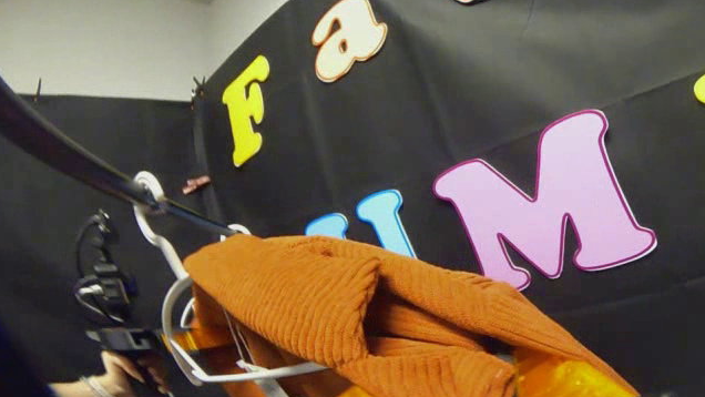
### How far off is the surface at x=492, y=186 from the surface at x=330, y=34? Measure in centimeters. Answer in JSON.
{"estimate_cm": 66.7}

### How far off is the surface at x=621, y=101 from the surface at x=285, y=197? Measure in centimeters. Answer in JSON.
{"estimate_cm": 90.2}

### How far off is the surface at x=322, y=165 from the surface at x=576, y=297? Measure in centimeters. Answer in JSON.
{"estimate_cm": 70.1}

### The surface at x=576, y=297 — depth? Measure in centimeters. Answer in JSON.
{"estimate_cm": 53.7}

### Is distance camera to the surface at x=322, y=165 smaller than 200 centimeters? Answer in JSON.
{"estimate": true}

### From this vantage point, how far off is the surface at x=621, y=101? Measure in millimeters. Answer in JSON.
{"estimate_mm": 448}

